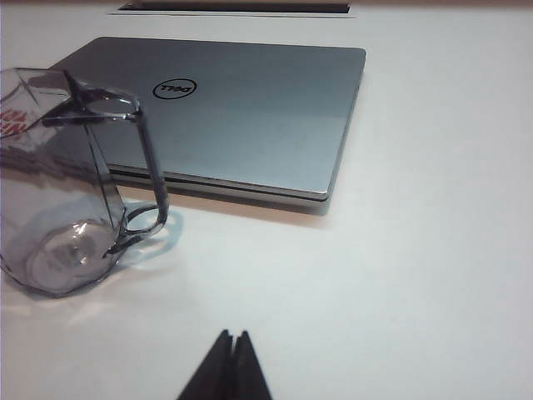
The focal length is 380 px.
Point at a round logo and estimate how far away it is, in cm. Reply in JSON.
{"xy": [171, 89], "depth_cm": 34.8}
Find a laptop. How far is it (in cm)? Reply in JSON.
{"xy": [248, 118], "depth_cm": 30.2}
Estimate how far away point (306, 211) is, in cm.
25.1
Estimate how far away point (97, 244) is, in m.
0.213
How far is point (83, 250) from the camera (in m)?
0.207
